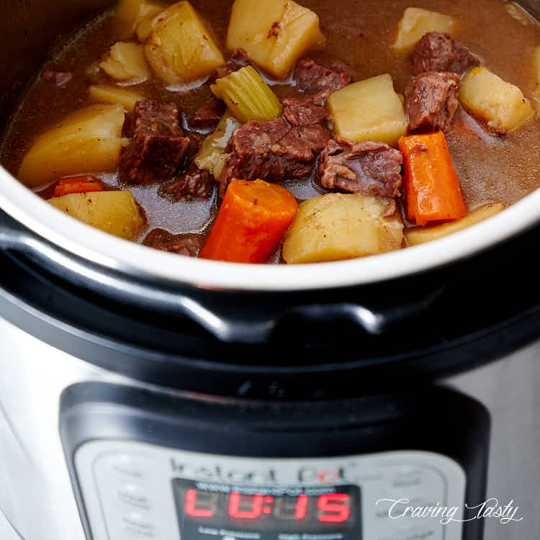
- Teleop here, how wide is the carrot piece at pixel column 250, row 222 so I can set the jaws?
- Somewhere near 26 mm.
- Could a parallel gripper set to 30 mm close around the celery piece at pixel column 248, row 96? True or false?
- True
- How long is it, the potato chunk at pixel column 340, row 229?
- I'd guess 41 mm.
